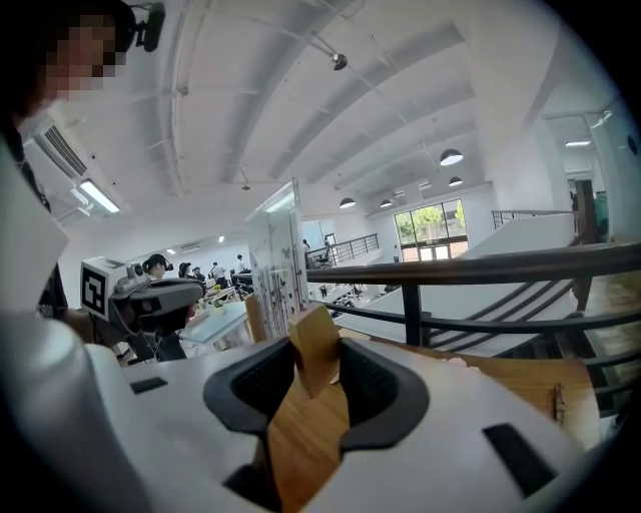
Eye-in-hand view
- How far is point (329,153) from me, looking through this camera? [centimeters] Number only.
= 386.6
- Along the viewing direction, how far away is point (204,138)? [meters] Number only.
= 1.879
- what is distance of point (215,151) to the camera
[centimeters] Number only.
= 233.4
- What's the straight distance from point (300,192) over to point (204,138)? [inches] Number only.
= 134.1
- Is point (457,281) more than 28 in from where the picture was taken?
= Nope
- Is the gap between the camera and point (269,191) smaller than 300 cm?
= Nope
